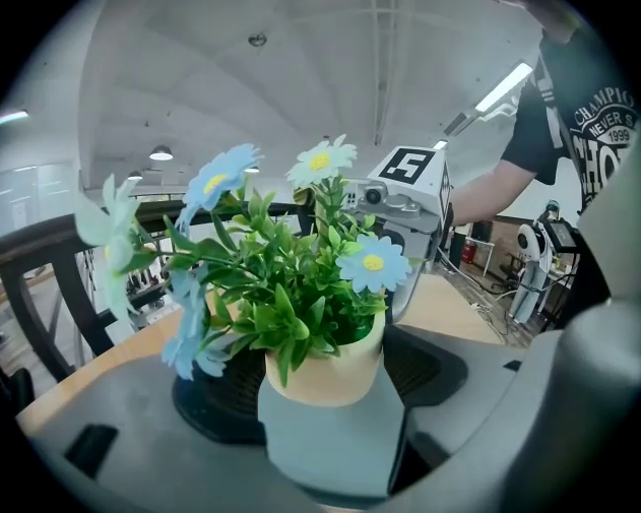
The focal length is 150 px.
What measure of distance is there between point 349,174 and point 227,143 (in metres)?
4.613

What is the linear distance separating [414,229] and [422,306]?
0.390 meters

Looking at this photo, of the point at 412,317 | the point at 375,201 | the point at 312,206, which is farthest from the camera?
the point at 312,206

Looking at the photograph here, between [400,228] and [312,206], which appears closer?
[400,228]

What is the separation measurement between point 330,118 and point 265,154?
2.967m

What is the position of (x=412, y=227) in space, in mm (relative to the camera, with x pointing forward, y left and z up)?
(132, -88, 28)

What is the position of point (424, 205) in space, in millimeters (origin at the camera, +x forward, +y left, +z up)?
(130, -102, 50)

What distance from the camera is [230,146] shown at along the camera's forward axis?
4.352m

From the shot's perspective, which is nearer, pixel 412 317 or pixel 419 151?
pixel 419 151

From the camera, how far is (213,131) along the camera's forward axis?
10.710ft

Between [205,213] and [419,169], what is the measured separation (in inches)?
22.57

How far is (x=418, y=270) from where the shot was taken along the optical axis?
0.119 metres

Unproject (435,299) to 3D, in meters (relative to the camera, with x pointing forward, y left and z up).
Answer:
(0.431, -0.382, -0.144)

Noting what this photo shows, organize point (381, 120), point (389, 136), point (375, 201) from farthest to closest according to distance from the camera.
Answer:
point (389, 136) > point (381, 120) > point (375, 201)

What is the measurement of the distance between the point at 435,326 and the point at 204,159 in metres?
7.586

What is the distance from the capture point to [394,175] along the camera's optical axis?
0.143 m

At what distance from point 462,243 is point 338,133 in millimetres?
4660

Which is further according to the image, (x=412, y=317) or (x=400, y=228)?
(x=412, y=317)

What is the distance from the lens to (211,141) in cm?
373.5

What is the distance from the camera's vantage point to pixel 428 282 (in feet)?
1.769

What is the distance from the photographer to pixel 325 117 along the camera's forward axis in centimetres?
330.1

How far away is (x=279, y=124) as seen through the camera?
3.622m

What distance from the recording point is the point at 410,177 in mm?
129
